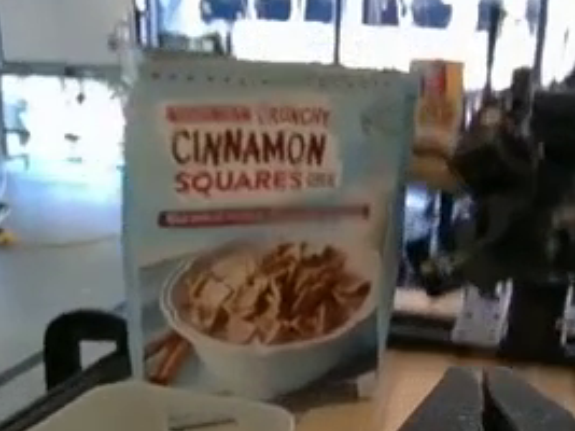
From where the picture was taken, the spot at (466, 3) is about 455.3 cm away.
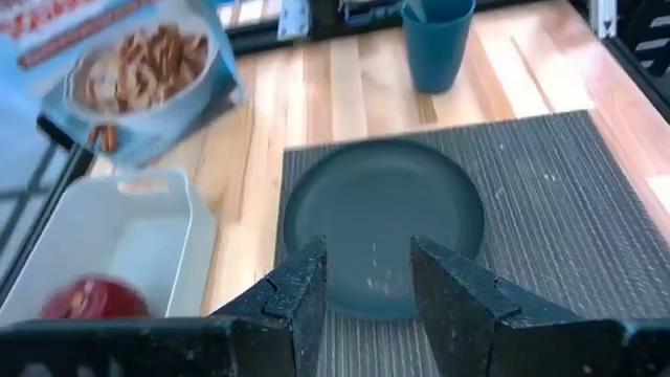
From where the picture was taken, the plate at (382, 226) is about 34.6 cm away.
